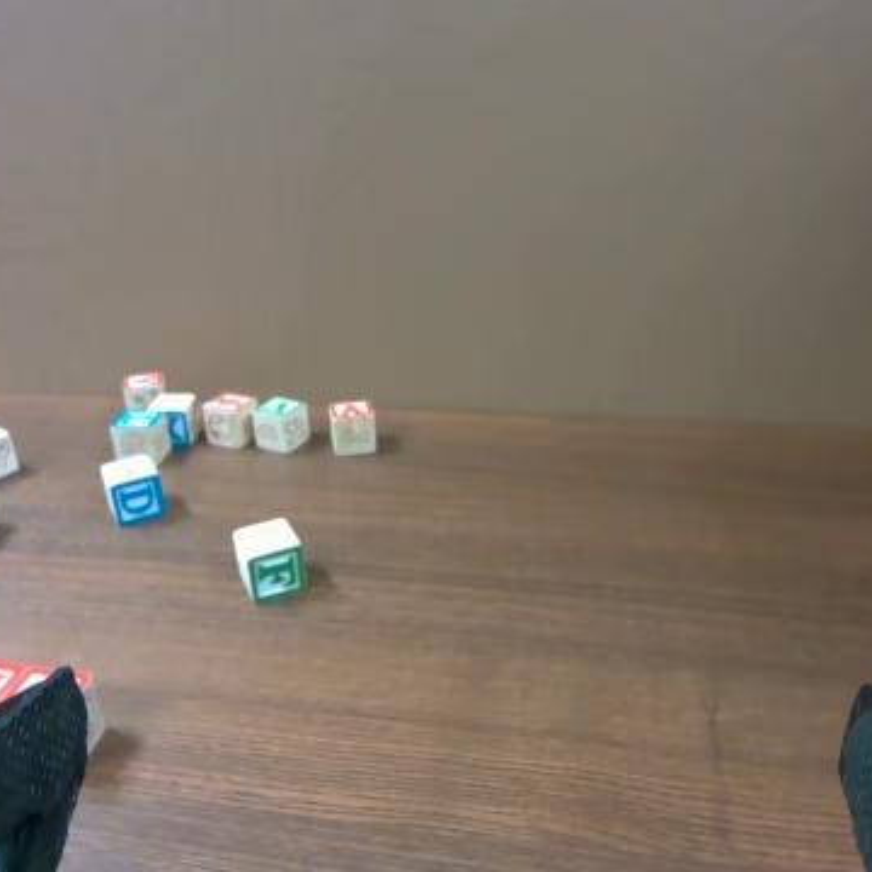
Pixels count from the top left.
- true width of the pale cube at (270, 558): 3.2 centimetres
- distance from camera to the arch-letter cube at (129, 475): 48.0 centimetres
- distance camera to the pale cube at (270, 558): 40.8 centimetres
